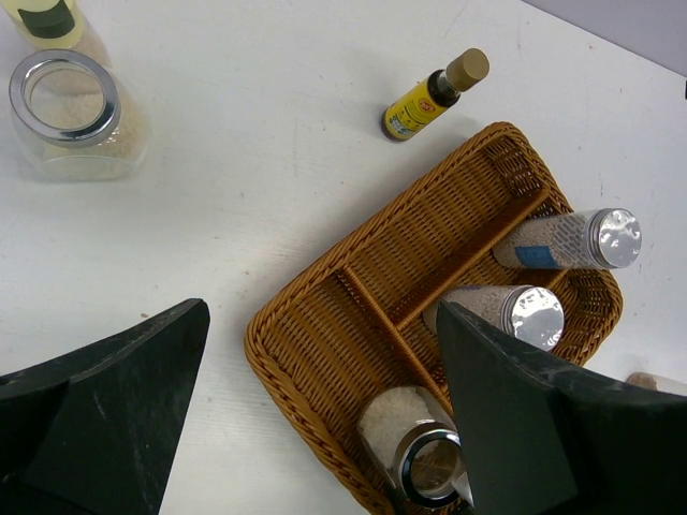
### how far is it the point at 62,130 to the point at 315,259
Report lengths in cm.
about 25.5 centimetres

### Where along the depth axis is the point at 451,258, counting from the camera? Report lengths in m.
about 0.498 metres

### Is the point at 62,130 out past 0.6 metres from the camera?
no

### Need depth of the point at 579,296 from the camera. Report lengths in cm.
about 56.2 centimetres

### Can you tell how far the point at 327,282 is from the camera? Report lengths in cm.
about 45.8 centimetres

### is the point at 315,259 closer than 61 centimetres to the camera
yes

